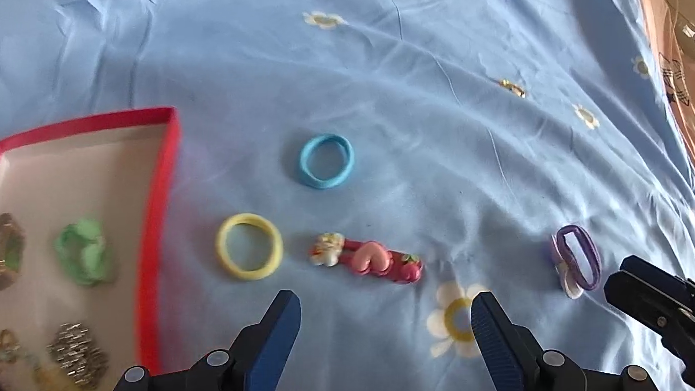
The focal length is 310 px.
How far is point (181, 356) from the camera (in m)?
0.117
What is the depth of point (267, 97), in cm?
20.8
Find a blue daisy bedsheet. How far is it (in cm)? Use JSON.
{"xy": [373, 15], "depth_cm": 29.9}
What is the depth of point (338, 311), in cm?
15.2
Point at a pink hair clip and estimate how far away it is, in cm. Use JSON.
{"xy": [331, 250], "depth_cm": 16.2}
